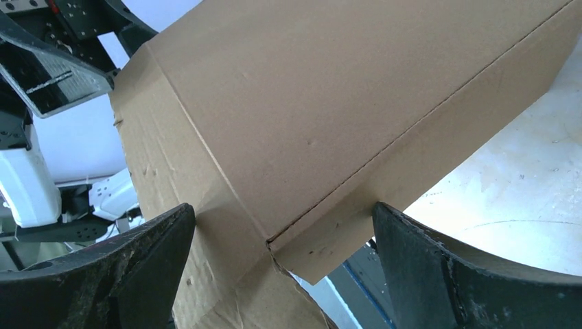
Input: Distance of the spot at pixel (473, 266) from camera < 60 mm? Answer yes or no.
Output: no
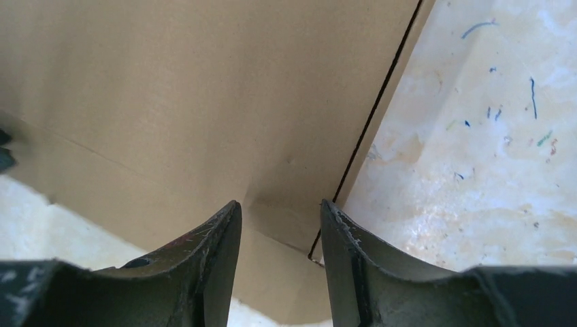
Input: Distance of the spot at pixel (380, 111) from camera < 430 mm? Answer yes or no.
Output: yes
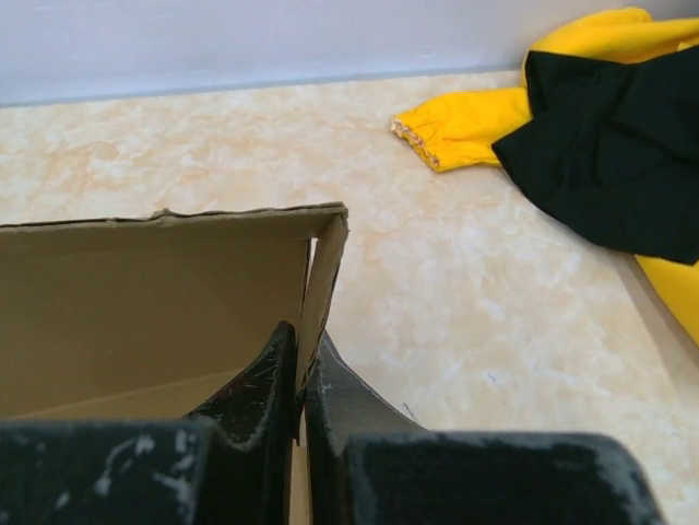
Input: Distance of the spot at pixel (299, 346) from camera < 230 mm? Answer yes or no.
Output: yes
